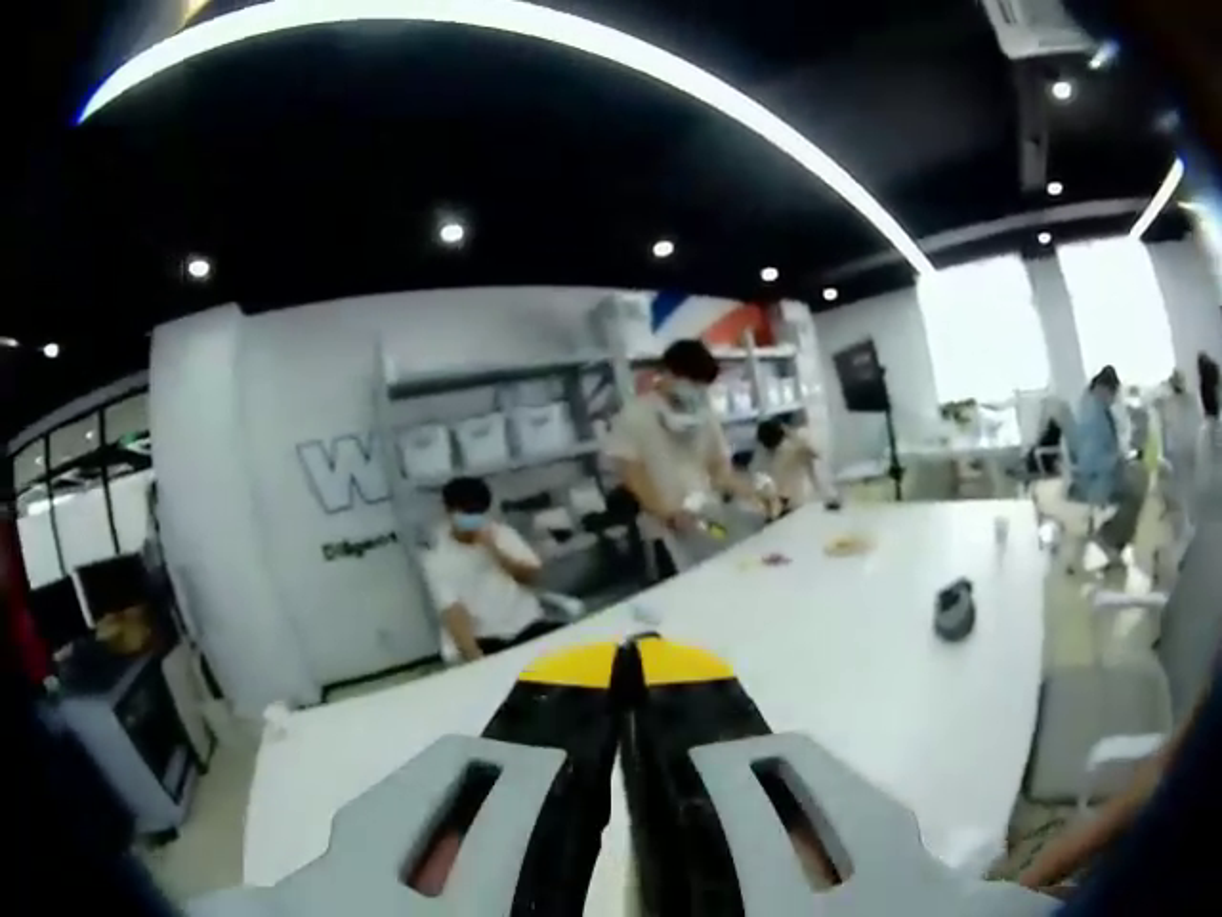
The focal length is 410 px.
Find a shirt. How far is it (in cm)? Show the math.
Location: (676, 459)
Edges: (626, 404), (712, 480)
Span in pixels = √((712 - 626)² + (480 - 404)²) = 115 px
Physical span ≈ 49.0 cm
Depth = focal length × physical span / span in pixels = 410 × 49.0 / 115 = 174.7 cm
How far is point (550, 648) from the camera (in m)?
1.039
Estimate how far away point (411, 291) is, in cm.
245.4
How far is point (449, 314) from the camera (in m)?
2.632
